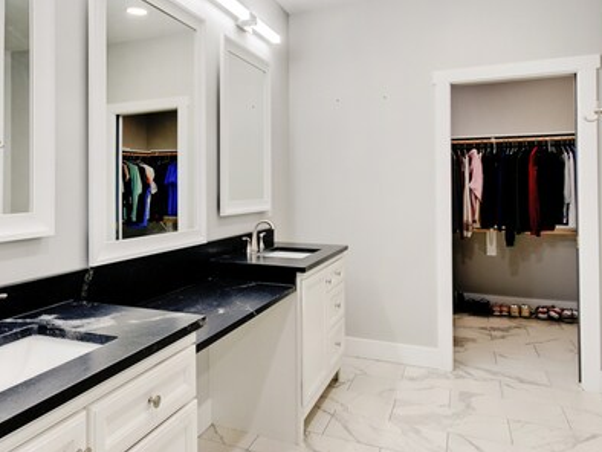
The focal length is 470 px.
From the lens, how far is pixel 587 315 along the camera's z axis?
3215 mm

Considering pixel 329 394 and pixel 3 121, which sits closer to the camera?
pixel 3 121

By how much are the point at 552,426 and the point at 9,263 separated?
2818 millimetres

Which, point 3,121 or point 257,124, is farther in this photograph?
point 257,124

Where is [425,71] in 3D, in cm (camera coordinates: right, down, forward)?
(89, -114, 344)

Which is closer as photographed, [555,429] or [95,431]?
[95,431]

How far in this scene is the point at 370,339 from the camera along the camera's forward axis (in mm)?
3753

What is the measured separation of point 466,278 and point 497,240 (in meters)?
0.52

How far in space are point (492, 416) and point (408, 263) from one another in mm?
1106

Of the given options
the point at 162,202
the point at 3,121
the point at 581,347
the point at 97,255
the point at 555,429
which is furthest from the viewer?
the point at 581,347

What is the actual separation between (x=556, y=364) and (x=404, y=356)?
1098 mm

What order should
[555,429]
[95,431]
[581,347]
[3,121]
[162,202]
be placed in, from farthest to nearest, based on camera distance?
[581,347], [555,429], [162,202], [3,121], [95,431]

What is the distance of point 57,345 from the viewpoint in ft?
4.33

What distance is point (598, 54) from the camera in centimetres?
310

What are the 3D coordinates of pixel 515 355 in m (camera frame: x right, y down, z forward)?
(1.62, 0.97, 3.90)

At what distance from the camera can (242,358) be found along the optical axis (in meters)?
2.59

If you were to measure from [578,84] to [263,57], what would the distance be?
2064mm

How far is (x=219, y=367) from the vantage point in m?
2.66

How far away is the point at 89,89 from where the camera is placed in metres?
1.68

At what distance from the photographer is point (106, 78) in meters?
1.74

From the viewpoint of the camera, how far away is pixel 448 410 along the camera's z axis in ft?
9.71

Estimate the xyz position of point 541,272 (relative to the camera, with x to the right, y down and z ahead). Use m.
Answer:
(2.38, 0.44, 5.05)

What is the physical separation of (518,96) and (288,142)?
2489 millimetres
